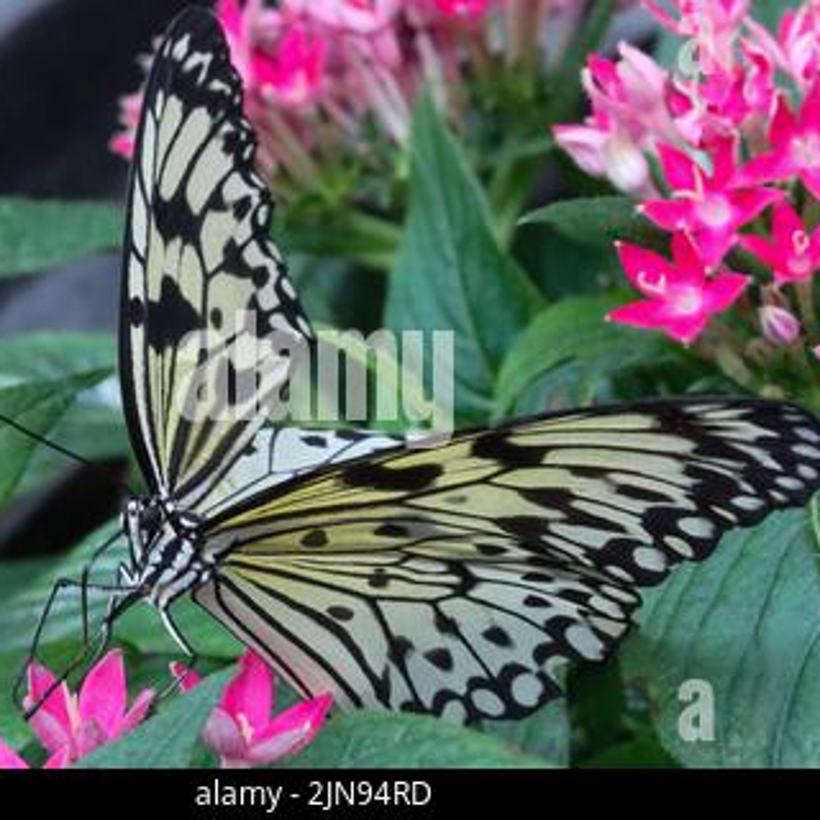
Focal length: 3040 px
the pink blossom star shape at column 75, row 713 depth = 10.4 in.
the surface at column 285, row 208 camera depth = 14.1 in.
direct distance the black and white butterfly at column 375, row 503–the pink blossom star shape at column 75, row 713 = 1.3 in.
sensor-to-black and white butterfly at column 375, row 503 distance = 10.7 in.
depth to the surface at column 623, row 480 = 10.5 in.
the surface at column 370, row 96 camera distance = 13.9 in.
